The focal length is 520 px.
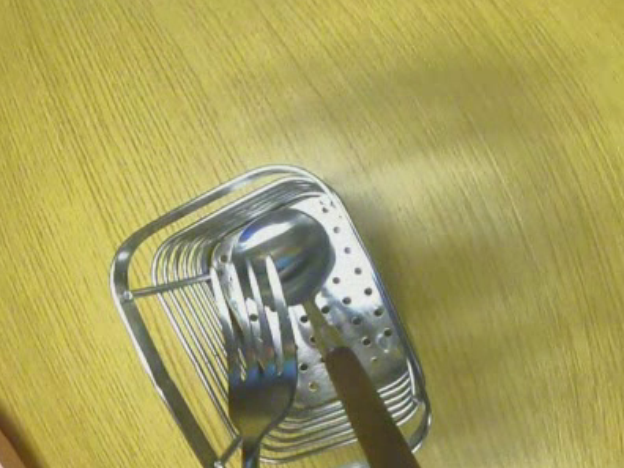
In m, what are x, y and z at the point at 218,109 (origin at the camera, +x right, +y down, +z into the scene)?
(-0.045, -0.076, 0.258)

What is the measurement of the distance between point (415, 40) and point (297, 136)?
0.09 m

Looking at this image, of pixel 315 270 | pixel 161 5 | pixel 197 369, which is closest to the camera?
pixel 315 270

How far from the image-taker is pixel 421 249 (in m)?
0.24

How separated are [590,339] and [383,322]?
0.10 meters

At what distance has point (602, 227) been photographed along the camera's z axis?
0.22 meters

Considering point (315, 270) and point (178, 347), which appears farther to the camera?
point (178, 347)

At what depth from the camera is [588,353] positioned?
0.716 feet

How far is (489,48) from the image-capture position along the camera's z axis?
0.785ft

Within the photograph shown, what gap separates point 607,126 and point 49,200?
0.980ft

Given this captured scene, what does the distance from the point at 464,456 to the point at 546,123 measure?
19.1 centimetres

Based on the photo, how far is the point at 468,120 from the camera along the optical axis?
23.8 centimetres

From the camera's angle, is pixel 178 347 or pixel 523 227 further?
pixel 178 347

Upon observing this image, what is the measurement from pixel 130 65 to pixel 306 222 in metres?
0.15

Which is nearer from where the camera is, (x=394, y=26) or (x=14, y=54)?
(x=394, y=26)

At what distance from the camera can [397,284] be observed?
236mm

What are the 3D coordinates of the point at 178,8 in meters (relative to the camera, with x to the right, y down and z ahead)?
(-0.069, -0.156, 0.269)

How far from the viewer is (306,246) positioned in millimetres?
220

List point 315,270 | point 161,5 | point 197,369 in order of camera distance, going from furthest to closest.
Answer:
1. point 161,5
2. point 197,369
3. point 315,270

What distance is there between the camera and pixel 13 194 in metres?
0.28

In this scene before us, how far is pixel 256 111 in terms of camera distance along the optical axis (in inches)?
10.03

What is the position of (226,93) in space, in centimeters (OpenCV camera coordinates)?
(-4.1, -8.6, 25.8)

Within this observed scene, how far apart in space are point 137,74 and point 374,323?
0.651ft
